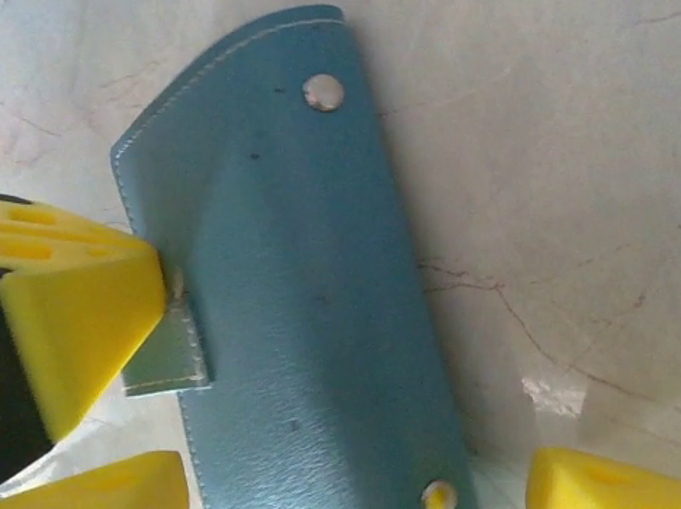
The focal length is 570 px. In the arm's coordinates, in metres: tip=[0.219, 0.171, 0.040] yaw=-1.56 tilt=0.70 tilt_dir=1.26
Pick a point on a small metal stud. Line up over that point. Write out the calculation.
Small metal stud: at (321, 89)
Going straight down, the gripper lands at: (388, 453)
Error right in the picture ≈ -0.018 m
Error up in the picture ≈ 0.062 m
Picture right, in the arm's axes = (cos(yaw), sin(yaw)) = (cos(-1.56), sin(-1.56)) = (0.011, -1.000)
Picture up, in the arm's axes = (-sin(yaw), cos(yaw)) = (1.000, 0.011)
Move = error right · picture right + error up · picture up = -0.018 · (0.011, -1.000) + 0.062 · (1.000, 0.011) = (0.062, 0.019) m
Target = tip + move = (0.219, 0.171) + (0.062, 0.019) = (0.281, 0.190) m
Distance to move = √(0.062² + 0.019²) = 0.065 m
Lined up before the move (within 0.02 m)? 0.065 ≥ 0.02, so no
